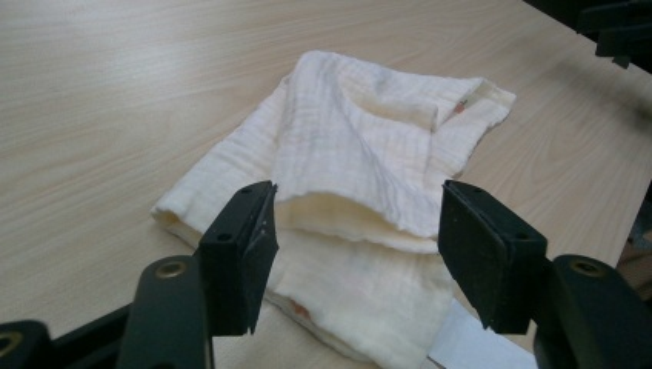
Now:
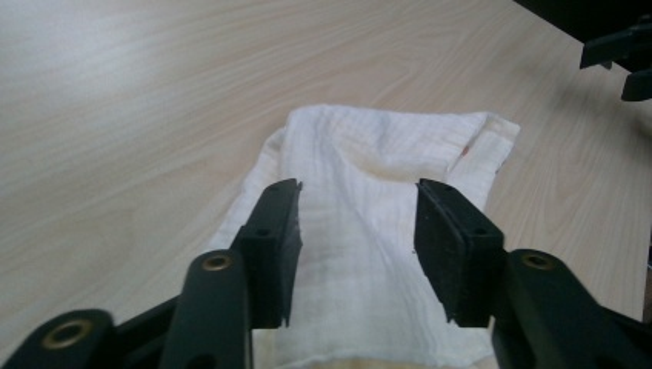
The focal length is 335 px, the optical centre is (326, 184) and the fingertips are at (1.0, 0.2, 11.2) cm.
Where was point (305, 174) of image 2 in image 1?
[307, 96]
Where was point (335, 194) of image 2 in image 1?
[334, 113]
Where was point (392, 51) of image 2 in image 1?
[406, 33]
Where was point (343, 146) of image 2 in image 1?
[346, 86]
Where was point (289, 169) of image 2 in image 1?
[298, 95]
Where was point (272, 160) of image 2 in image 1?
[283, 90]
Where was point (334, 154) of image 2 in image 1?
[336, 87]
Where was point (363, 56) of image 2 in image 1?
[378, 33]
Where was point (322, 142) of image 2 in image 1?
[326, 73]
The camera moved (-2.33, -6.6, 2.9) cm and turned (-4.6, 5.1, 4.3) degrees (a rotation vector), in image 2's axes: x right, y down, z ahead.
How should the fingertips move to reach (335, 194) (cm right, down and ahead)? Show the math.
Same point in image 1: (334, 113)
Lens distortion: small
Corrected for the turn = (334, 113) rotated by (4.6, -5.1, -4.3) degrees = (298, 85)
Shift in y = 85 - 194 = -109 px
Pixels from centre = 85 - 184 = -99 px
Depth = (focal length * move down - pixels from centre * move ahead) / shift = (335 * (-6.6) - (-99) * 2.9) / (-109) = (-2211 - (-287.1)) / (-109) = -1923.9 / (-109) = 17.7 cm
Right of the camera = (x - centre x) * depth / focal length = (335 - 326) * 17.7 / 335 = 0.5 cm
Down from the camera = (y - centre y) * depth / focal length = (194 - 184) * 17.7 / 335 = 0.5 cm
From the fingertips = (right, down, depth) - fingertips = (0.5, 0.5, 17.7) - (1.0, 0.2, 11.2) = (-0.5, 0.3, 6.5) cm
Between the fingers? no
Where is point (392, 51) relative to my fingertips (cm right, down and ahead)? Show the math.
Same point in image 1: (406, 33)
Lens distortion: small
Corrected for the turn = (406, 33) rotated by (4.6, -5.1, -4.3) degrees = (365, -3)
Shift in y = -3 - 51 = -54 px
Pixels from centre = -3 - 184 = -187 px
Depth = (focal length * move down - pixels from centre * move ahead) / shift = (335 * (-6.6) - (-187) * 2.9) / (-54) = (-2211 - (-542.3)) / (-54) = -1668.7 / (-54) = 30.9 cm
Right of the camera ~ 6.2 cm
Down from the camera ~ -12.4 cm
From the fingertips = (right, down, depth) - fingertips = (6.2, -12.4, 30.9) - (1.0, 0.2, 11.2) = (5.2, -12.6, 19.7) cm
Between the fingers? no
